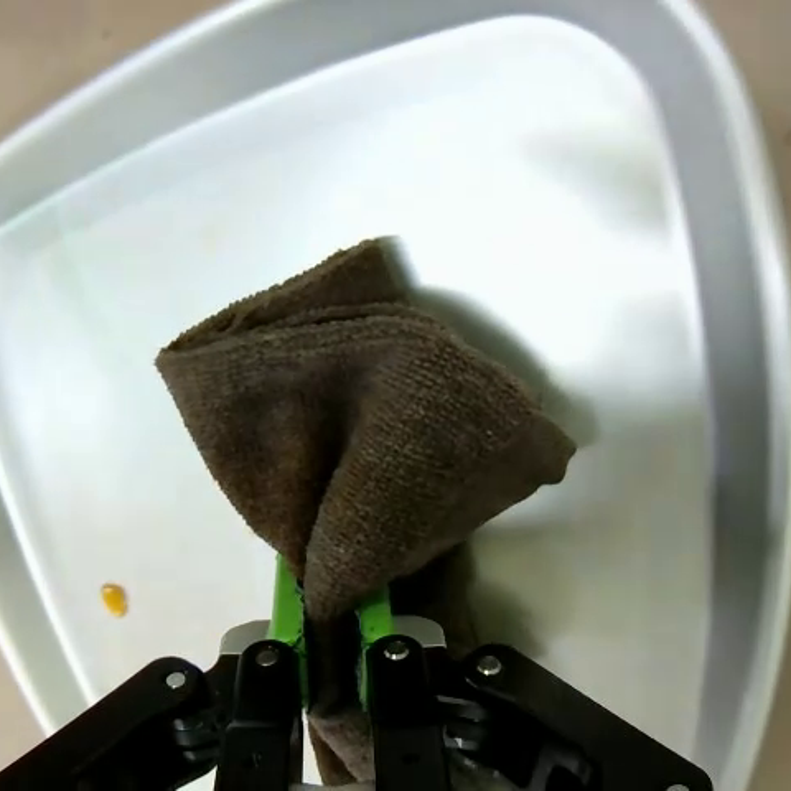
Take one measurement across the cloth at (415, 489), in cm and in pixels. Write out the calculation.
Real span ≈ 6.5 cm
Edges: (273, 547), (561, 430)
Apparent span = √((561 − 273)² + (547 − 430)²) = 311 px
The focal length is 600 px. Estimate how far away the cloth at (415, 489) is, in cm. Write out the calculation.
Distance = focal length × real span ÷ apparent span = 600 × 6.5 ÷ 311 = 12.5 cm
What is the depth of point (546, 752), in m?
0.077
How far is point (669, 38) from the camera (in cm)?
9.0
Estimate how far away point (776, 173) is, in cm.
9.5
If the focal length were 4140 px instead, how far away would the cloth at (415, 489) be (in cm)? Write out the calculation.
Distance = focal length × real span ÷ apparent span = 4140 × 6.5 ÷ 311 = 86.5 cm
